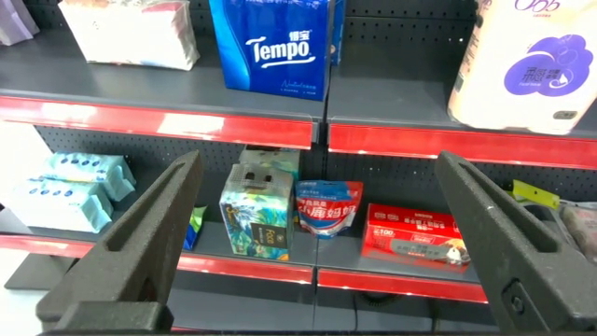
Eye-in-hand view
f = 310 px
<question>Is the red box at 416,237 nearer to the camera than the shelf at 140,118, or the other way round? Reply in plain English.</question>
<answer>The shelf, it seems.</answer>
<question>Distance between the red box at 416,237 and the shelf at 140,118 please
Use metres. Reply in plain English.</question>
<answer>The distance is about 0.563 meters.</answer>
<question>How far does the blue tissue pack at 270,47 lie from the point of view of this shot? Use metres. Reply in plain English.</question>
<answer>Roughly 0.421 meters.</answer>
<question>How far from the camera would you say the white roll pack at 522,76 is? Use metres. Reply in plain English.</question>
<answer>Close to 0.364 meters.</answer>
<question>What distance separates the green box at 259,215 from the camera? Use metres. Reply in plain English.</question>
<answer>About 0.593 meters.</answer>
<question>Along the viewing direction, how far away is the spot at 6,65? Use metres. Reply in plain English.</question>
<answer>About 0.539 meters.</answer>
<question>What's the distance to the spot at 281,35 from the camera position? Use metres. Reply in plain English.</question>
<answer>It's 0.407 meters away.</answer>
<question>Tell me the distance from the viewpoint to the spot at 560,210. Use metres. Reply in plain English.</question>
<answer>Its depth is about 0.823 meters.</answer>
